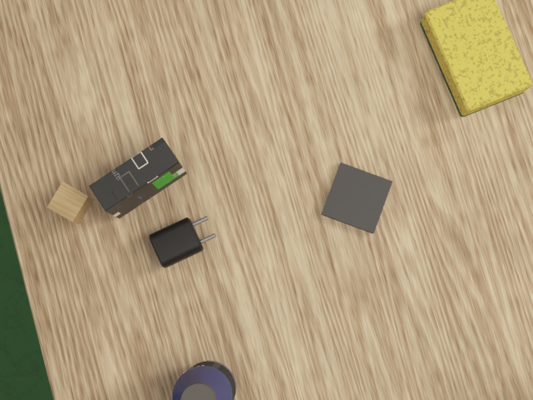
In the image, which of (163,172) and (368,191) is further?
(368,191)

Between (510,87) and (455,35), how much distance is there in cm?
7.4

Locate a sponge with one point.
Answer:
[475, 53]

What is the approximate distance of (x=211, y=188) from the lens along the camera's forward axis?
2.968 feet

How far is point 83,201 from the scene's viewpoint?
875 mm

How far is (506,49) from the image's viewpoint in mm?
882

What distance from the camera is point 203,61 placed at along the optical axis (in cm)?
92.0

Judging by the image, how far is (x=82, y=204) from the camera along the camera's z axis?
87.5cm

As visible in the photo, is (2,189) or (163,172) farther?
(2,189)

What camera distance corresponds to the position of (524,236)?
89.5 centimetres

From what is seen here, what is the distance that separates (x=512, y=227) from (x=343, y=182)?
0.176 meters

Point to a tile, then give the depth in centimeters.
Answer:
(356,197), 89.2 centimeters

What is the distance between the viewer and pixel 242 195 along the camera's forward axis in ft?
2.964

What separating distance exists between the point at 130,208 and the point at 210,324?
0.141 m

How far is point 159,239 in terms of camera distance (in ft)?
2.869

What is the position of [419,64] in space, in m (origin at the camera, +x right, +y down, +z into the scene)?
(0.157, -0.139, 0.916)

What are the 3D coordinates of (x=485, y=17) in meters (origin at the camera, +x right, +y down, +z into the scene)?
(0.218, -0.182, 0.886)

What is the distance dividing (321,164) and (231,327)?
188 mm

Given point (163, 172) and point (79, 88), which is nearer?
point (163, 172)
